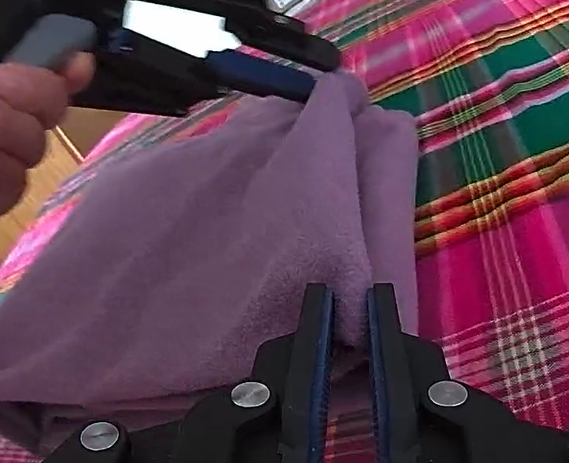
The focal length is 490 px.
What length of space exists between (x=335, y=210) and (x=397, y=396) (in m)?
0.085

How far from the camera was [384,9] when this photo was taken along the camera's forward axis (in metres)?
0.456

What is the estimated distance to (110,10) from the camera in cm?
17.7

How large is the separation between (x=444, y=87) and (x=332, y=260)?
16.6 cm

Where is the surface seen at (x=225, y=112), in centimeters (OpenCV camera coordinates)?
(-5.9, -11.6, 47.5)

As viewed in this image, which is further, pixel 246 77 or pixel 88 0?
pixel 246 77

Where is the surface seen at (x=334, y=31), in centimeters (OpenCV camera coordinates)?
(5.0, -21.3, 49.4)

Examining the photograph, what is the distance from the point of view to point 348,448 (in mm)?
134

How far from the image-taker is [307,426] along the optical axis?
0.258 feet

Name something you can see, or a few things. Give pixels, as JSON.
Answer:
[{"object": "cloth", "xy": [205, 259]}]

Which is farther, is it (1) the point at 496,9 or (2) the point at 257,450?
(1) the point at 496,9

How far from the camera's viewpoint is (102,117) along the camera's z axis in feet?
4.717

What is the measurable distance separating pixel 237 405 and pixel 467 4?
359 millimetres

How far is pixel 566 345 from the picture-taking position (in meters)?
0.114

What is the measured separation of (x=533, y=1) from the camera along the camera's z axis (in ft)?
0.897

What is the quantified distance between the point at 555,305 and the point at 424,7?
35.0 cm

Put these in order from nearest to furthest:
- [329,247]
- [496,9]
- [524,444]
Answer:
[524,444] → [329,247] → [496,9]

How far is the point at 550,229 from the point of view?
0.479 feet
